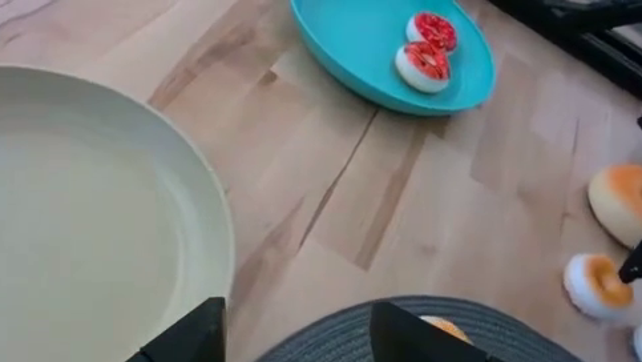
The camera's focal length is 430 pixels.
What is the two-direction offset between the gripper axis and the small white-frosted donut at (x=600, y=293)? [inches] 9 right, 3 down
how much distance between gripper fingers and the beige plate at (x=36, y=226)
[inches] 7
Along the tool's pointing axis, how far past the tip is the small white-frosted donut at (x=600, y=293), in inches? 7
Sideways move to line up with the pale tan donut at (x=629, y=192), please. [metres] 0.29 right
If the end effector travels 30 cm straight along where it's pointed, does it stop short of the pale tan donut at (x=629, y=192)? no
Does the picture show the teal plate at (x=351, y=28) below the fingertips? no
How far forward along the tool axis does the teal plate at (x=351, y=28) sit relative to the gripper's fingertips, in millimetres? 327
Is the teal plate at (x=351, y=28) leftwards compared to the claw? no
